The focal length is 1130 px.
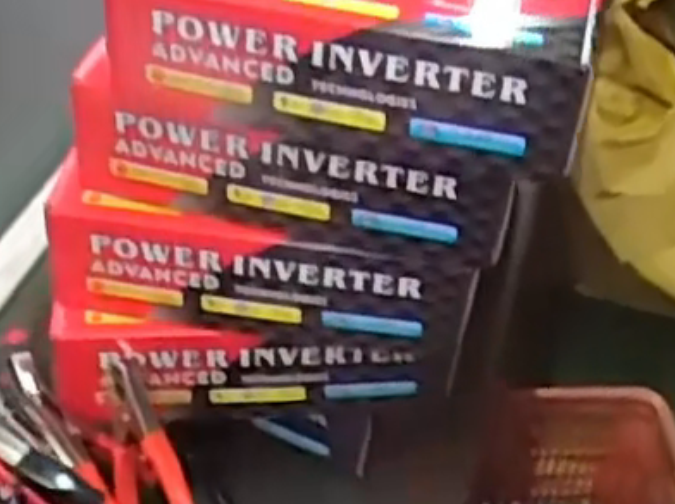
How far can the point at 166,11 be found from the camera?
0.60 meters

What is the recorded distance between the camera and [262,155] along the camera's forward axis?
0.66m

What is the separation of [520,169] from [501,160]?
0.62 inches

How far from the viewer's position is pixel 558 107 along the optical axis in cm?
57.8

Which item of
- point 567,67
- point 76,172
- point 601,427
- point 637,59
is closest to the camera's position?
point 567,67

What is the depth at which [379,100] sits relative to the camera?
598mm

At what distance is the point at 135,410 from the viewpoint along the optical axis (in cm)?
72.0

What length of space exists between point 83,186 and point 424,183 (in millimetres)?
227

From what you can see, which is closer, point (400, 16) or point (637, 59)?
point (400, 16)

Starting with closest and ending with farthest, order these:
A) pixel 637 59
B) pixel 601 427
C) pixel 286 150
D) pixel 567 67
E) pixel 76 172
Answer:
pixel 567 67
pixel 286 150
pixel 76 172
pixel 601 427
pixel 637 59

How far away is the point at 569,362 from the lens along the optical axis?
1.90 meters

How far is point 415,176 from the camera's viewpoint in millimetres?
636

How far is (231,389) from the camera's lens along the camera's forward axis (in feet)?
2.49

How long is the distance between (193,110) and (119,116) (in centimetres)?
5.3

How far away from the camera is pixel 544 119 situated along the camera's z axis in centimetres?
58.3

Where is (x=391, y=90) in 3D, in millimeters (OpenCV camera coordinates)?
(29, -86, 591)

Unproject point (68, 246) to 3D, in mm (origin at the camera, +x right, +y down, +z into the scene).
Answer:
(-170, -4, 719)

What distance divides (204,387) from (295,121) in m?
0.22

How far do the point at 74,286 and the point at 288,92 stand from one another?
0.707ft

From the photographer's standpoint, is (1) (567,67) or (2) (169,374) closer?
(1) (567,67)

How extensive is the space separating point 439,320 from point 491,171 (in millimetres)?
129

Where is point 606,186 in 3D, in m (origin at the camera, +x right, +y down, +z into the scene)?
(0.421, -0.102, 1.742)
